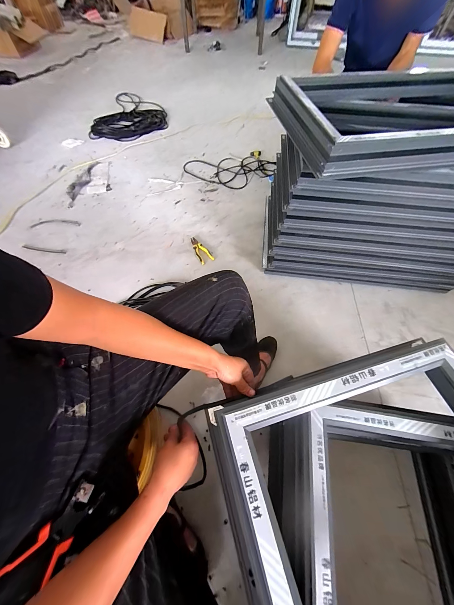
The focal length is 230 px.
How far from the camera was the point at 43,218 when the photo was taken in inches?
50.67

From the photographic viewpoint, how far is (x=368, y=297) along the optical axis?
3.613 ft

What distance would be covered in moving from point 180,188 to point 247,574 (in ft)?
5.40

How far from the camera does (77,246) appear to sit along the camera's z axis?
1.20 meters

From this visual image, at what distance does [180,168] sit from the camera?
62.28 inches

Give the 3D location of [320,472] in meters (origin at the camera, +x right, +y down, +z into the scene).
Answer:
(0.174, 0.317, 0.429)

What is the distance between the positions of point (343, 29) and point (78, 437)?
1730 mm

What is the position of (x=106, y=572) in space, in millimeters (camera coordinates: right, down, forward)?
(-147, 329, 281)

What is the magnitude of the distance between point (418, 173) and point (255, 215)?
0.83 meters

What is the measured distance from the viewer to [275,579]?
30.7cm

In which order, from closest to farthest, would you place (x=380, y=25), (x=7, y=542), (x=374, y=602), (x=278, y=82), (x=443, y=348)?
(x=7, y=542), (x=443, y=348), (x=374, y=602), (x=278, y=82), (x=380, y=25)

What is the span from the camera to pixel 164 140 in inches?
66.97

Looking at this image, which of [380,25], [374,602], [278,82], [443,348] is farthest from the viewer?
[380,25]

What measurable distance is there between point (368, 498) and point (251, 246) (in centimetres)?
110.0

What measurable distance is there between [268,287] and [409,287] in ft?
2.19

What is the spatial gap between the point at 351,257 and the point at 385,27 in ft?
3.46

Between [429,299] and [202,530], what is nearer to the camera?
[202,530]

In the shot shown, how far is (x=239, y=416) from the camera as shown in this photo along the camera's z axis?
406 mm

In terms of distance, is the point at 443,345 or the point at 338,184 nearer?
the point at 443,345

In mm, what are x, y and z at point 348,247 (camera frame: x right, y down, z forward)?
(497, -227, 947)

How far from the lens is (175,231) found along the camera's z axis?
4.259ft

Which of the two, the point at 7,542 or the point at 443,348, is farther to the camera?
the point at 443,348

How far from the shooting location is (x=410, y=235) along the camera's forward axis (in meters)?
0.87
